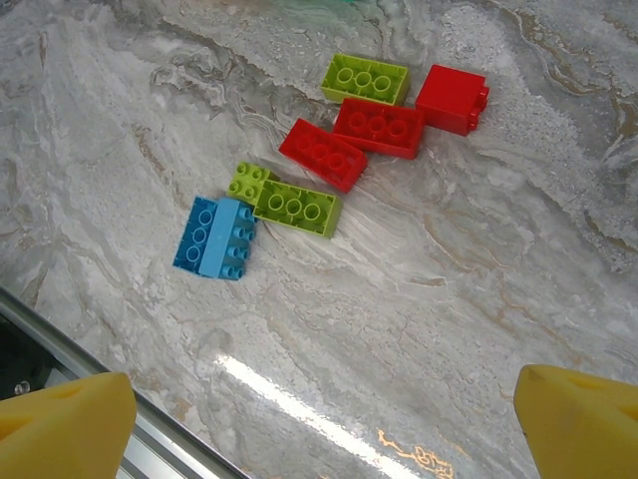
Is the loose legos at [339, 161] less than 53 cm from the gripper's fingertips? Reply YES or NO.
YES.
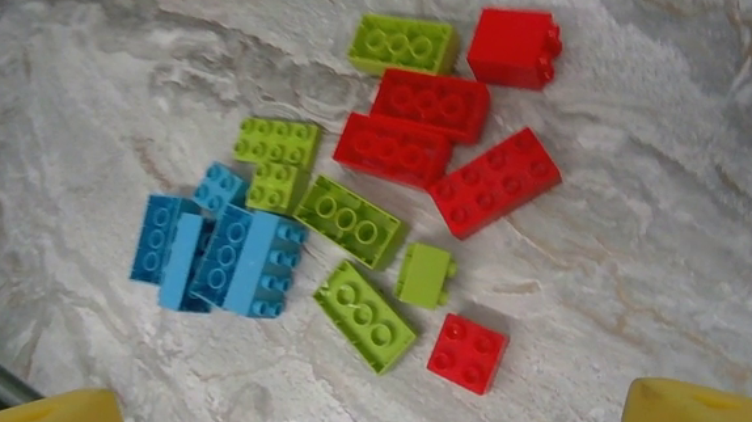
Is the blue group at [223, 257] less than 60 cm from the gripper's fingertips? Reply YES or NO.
YES.
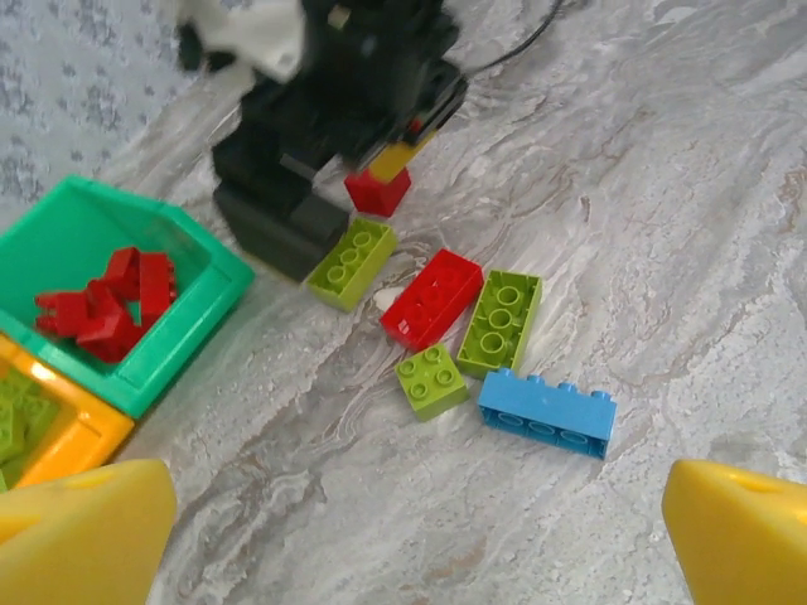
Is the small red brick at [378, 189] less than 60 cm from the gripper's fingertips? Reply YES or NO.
YES.
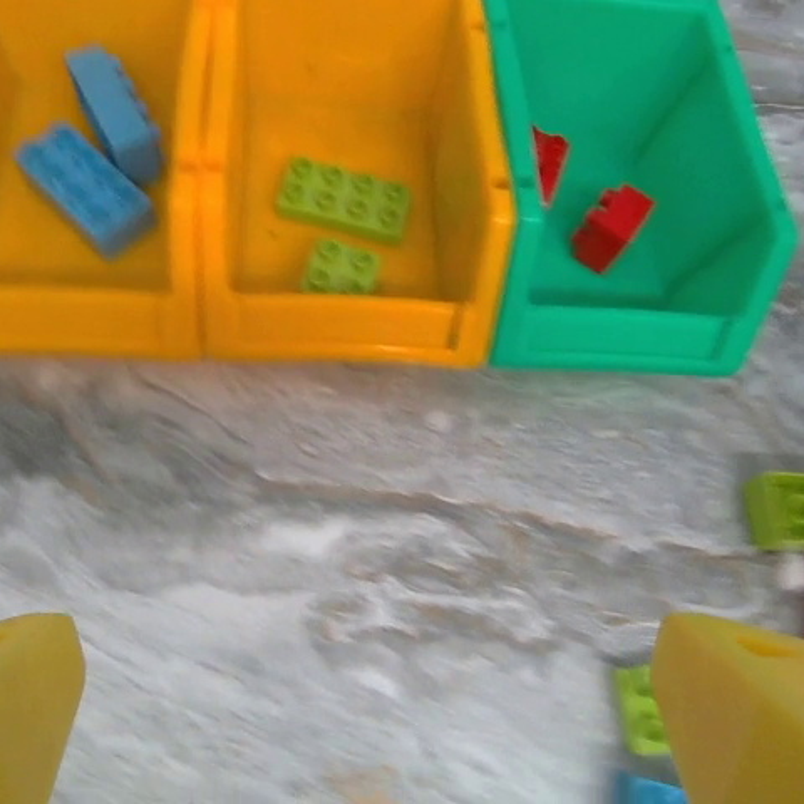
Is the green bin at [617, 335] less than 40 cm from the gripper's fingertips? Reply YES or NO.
YES.
